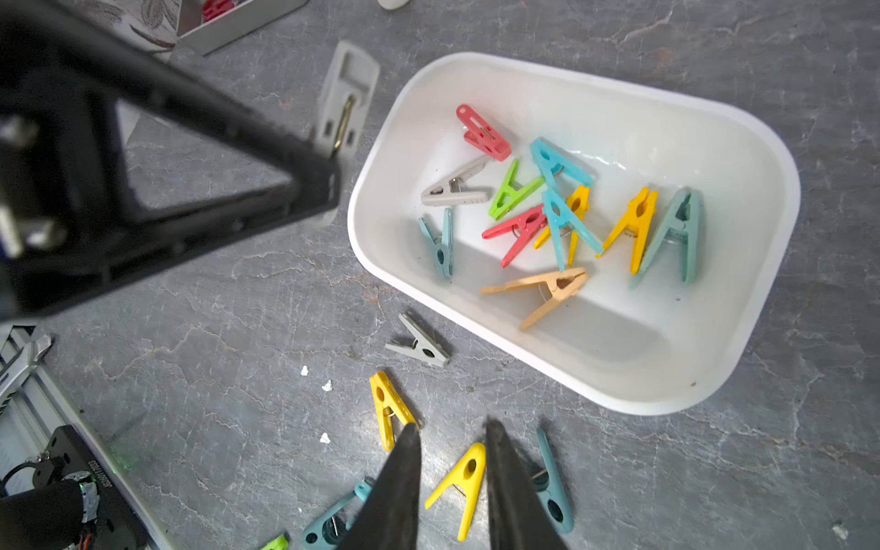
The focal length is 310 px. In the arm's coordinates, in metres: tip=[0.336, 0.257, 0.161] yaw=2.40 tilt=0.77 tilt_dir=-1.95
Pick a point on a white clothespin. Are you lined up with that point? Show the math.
White clothespin: at (423, 350)
Where the gripper would land if lowered straight down: (511, 388)
Error right in the picture ≈ -0.068 m
Error up in the picture ≈ 0.026 m
Picture right, in the arm's axes = (cos(yaw), sin(yaw)) = (cos(2.40), sin(2.40)) = (-0.737, 0.675)
Picture up, in the arm's axes = (-sin(yaw), cos(yaw)) = (-0.675, -0.737)
Move = error right × picture right + error up × picture up = -0.068 × (-0.737, 0.675) + 0.026 × (-0.675, -0.737) = (0.033, -0.065) m
Goal = tip + move = (0.336, 0.257) + (0.033, -0.065) = (0.369, 0.192) m
Length of the move = √(0.033² + (-0.065)²) = 0.073 m
Lined up (within 0.02 m)? 0.073 ≥ 0.02, so no
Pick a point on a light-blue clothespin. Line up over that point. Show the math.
Light-blue clothespin: at (683, 218)
Where the gripper would land if lowered straight down: (511, 388)
Error right in the picture ≈ 0.121 m
Error up in the picture ≈ 0.108 m
Picture right, in the arm's axes = (cos(yaw), sin(yaw)) = (cos(2.40), sin(2.40)) = (-0.737, 0.675)
Picture up, in the arm's axes = (-sin(yaw), cos(yaw)) = (-0.675, -0.737)
Move = error right × picture right + error up × picture up = 0.121 × (-0.737, 0.675) + 0.108 × (-0.675, -0.737) = (-0.162, 0.002) m
Goal = tip + move = (0.336, 0.257) + (-0.162, 0.002) = (0.174, 0.259) m
Length of the move = √((-0.162)² + 0.002²) = 0.162 m
Lined up to begin with (within 0.02 m)? 0.162 ≥ 0.02, so no
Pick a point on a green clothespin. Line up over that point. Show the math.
Green clothespin: at (508, 197)
Where the gripper would land if lowered straight down: (511, 388)
Error right in the picture ≈ 0.005 m
Error up in the picture ≈ 0.141 m
Picture right, in the arm's axes = (cos(yaw), sin(yaw)) = (cos(2.40), sin(2.40)) = (-0.737, 0.675)
Picture up, in the arm's axes = (-sin(yaw), cos(yaw)) = (-0.675, -0.737)
Move = error right × picture right + error up × picture up = 0.005 × (-0.737, 0.675) + 0.141 × (-0.675, -0.737) = (-0.099, -0.101) m
Goal = tip + move = (0.336, 0.257) + (-0.099, -0.101) = (0.237, 0.156) m
Length of the move = √((-0.099)² + (-0.101)²) = 0.141 m
Lined up to begin with (within 0.02 m)? 0.141 ≥ 0.02, so no
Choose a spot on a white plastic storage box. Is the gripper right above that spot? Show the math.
White plastic storage box: at (643, 348)
Where the gripper would land if lowered straight down: (511, 388)
Error right in the picture ≈ 0.088 m
Error up in the picture ≈ 0.028 m
Picture right, in the arm's axes = (cos(yaw), sin(yaw)) = (cos(2.40), sin(2.40)) = (-0.737, 0.675)
Picture up, in the arm's axes = (-sin(yaw), cos(yaw)) = (-0.675, -0.737)
Move = error right × picture right + error up × picture up = 0.088 × (-0.737, 0.675) + 0.028 × (-0.675, -0.737) = (-0.084, 0.039) m
Goal = tip + move = (0.336, 0.257) + (-0.084, 0.039) = (0.252, 0.296) m
Length of the move = √((-0.084)² + 0.039²) = 0.093 m
Lined up (within 0.02 m)? 0.093 ≥ 0.02, so no
